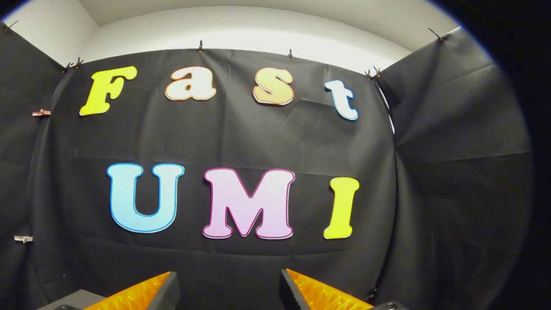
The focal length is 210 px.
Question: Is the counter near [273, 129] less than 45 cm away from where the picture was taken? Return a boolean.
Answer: not found

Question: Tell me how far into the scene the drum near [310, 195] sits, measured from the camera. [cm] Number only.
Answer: can't see any drum

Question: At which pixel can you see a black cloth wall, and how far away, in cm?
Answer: [227, 141], 83 cm

